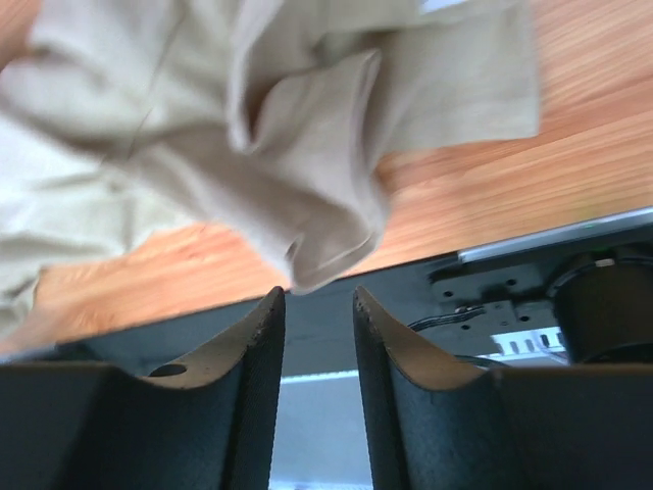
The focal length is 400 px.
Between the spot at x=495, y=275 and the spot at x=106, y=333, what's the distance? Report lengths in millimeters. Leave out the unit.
398
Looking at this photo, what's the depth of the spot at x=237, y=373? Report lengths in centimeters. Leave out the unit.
7.3
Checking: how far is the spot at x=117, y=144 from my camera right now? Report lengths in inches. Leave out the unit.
7.4
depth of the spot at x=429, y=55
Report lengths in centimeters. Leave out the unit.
17.0
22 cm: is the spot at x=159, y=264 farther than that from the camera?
Yep
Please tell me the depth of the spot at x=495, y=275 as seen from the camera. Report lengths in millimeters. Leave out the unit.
254
